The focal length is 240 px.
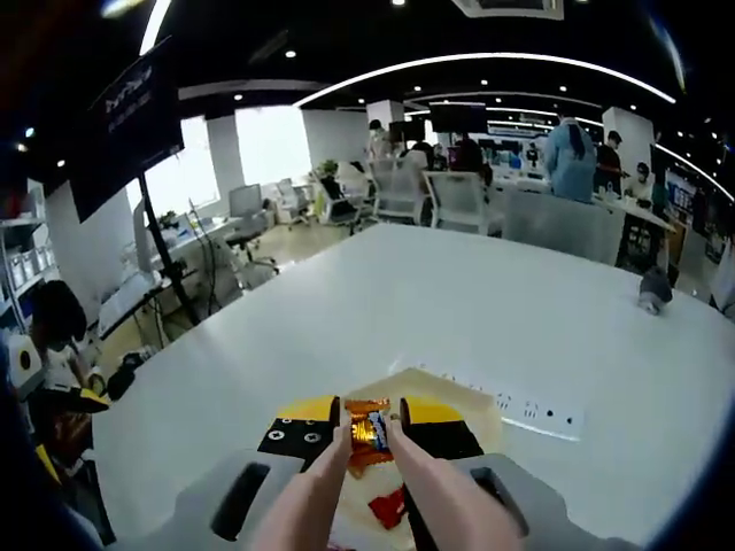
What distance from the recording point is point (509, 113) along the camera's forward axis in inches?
174.12

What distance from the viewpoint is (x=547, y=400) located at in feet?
0.768

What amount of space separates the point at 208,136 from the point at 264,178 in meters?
1.580

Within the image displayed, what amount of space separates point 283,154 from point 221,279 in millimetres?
3582

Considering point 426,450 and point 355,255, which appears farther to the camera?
point 355,255

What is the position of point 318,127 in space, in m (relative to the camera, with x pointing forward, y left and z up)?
(4.830, 1.266, 3.722)

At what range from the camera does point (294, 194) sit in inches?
155.98

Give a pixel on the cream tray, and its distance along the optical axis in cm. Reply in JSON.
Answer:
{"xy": [459, 390], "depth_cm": 25.4}

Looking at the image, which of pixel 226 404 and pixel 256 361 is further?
pixel 256 361

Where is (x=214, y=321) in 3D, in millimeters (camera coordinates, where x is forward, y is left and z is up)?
(490, 378, -91)

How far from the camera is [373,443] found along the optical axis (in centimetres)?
9.4

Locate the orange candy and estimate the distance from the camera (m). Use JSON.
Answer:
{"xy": [368, 431], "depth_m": 0.099}

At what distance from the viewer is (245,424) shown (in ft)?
0.860

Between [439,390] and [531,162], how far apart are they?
20.991ft

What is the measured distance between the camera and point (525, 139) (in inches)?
177.12

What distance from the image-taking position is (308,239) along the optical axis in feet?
11.232

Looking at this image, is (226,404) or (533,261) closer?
(226,404)

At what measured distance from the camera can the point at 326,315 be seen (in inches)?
18.58

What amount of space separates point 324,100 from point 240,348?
616.0 cm
